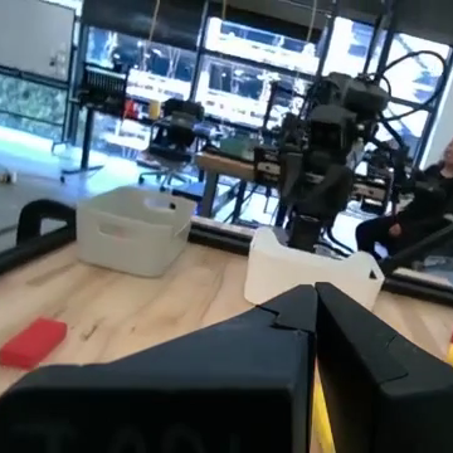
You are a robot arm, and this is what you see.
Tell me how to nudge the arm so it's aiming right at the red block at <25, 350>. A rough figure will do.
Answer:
left 0.24m; down 0.17m
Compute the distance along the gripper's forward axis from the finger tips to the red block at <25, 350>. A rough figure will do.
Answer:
about 0.21m
